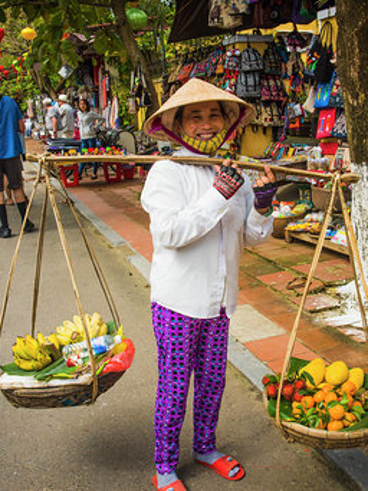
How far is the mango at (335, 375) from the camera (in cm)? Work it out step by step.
Edges: (337, 361), (336, 385)
Actual size ≈ 11.6 cm
Size in the image = sqrt((337 - 336)^2 + (385 - 361)^2) = 24 px
Focal length ≈ 530 px
Distance = focal length * actual size / size in the image = 530 * 11.6 / 24 = 256.2 cm
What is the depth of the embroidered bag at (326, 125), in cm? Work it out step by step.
Edges: (327, 108), (324, 138)
Actual size ≈ 37.5 cm
Size in the image = sqrt((327 - 324)^2 + (138 - 108)^2) = 30 px
Distance = focal length * actual size / size in the image = 530 * 37.5 / 30 = 662.5 cm
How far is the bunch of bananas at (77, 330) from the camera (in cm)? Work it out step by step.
Edges: (54, 334), (104, 322)
Actual size ≈ 27.3 cm
Size in the image = sqrt((104 - 54)^2 + (334 - 322)^2) = 51 px
Distance = focal length * actual size / size in the image = 530 * 27.3 / 51 = 283.7 cm
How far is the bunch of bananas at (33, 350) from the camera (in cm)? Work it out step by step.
Edges: (12, 353), (60, 353)
Actual size ≈ 23.1 cm
Size in the image = 60 - 12 = 48 px
Distance = focal length * actual size / size in the image = 530 * 23.1 / 48 = 255.1 cm
